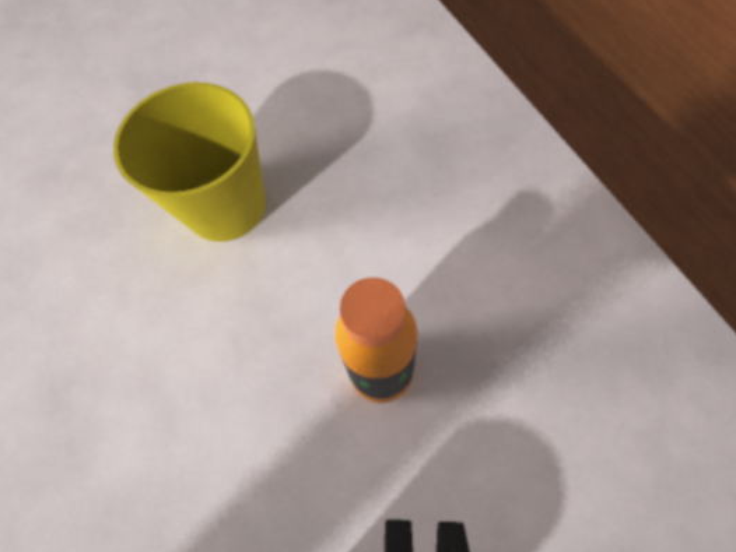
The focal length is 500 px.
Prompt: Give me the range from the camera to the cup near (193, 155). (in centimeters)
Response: 38.5 centimeters, roughly.

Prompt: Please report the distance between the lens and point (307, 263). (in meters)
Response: 0.373 meters or so.

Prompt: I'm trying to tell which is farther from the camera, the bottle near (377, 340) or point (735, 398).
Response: The farther one is point (735, 398).

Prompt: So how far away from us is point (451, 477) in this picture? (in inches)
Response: The depth is 12.0 inches.

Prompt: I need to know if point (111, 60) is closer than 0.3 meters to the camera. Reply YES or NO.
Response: NO.

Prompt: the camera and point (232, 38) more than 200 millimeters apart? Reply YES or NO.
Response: YES.

